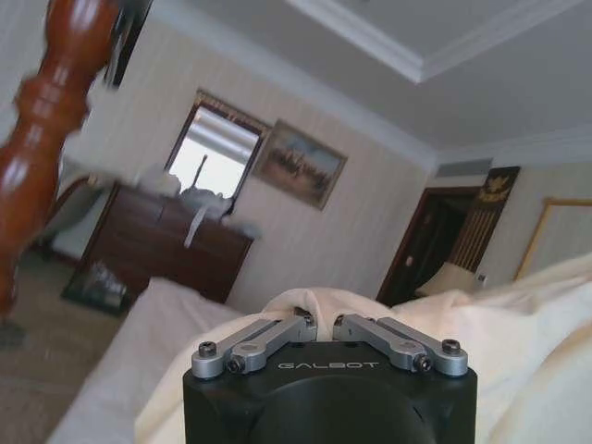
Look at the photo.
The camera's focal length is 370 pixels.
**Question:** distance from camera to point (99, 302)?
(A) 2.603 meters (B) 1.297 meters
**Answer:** (A)

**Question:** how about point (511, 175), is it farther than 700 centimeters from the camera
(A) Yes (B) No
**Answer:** (B)

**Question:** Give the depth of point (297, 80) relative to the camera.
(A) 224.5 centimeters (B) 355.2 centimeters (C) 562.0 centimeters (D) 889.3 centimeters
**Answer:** (B)

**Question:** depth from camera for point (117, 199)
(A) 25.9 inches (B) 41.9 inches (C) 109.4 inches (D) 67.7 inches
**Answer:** (C)

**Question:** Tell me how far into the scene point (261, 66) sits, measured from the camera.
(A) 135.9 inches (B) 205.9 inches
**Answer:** (A)

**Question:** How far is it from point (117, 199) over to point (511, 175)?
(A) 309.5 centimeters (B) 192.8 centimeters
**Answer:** (A)

